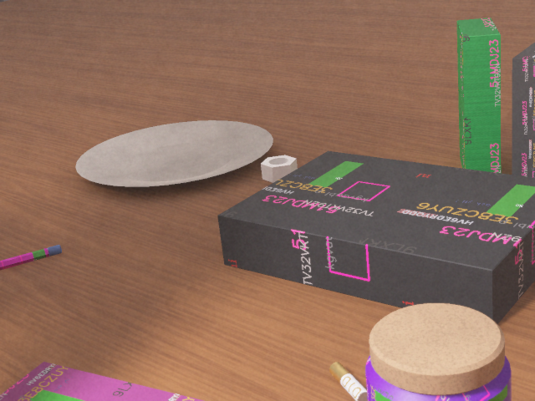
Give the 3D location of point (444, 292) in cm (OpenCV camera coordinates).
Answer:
(14.2, 7.4, 67.4)

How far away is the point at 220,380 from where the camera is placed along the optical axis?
63.6cm

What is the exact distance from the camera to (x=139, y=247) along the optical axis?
88.1 centimetres

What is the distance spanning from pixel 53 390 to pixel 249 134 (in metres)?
0.626

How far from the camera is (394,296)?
707mm

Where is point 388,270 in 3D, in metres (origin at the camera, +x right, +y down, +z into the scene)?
(0.101, 0.058, 0.700)

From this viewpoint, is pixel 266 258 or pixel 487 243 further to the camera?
pixel 266 258

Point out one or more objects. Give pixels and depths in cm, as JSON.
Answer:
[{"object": "box", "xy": [391, 232], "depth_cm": 72.2}, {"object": "plate", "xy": [174, 153], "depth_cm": 115.2}]

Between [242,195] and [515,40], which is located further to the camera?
[515,40]

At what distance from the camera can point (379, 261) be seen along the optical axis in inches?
27.66

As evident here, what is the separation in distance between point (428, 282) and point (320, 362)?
0.112 m

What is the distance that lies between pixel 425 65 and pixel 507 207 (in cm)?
77.4

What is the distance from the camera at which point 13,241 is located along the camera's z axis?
0.931 metres

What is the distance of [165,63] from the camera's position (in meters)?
1.722

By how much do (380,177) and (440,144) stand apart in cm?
26.6

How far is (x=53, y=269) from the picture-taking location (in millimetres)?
853

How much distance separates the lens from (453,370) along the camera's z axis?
402mm

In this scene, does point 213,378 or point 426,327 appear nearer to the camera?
point 426,327
